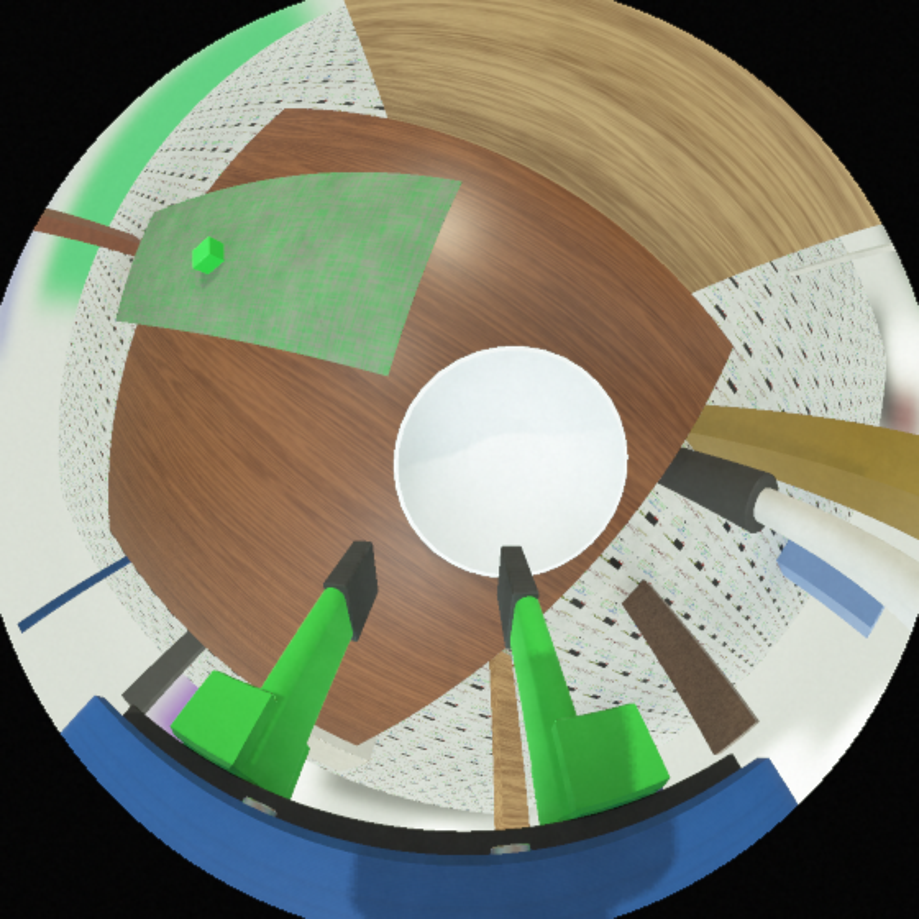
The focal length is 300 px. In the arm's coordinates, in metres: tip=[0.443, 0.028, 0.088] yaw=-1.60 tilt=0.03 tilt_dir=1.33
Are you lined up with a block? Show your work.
Block: at (209, 255)
Going straight down, the gripper lands at: (456, 475)
Gap right in the image ~ -0.319 m
Gap up in the image ~ 0.276 m
Image right, in the arm's axes = (cos(yaw), sin(yaw)) = (cos(-1.60), sin(-1.60)) = (-0.029, -1.000)
Image up, in the arm's axes = (-sin(yaw), cos(yaw)) = (1.000, -0.029)
Move = gap right * image right + gap up * image up = -0.319 * (-0.029, -1.000) + 0.276 * (1.000, -0.029) = (0.285, 0.311) m
New position = tip + move = (0.443, 0.028) + (0.285, 0.311) = (0.728, 0.339) m
Distance to move = sqrt(0.285**2 + 0.311**2) = 0.422 m
Lined up (within 0.02 m)? 0.422 >= 0.02, so no
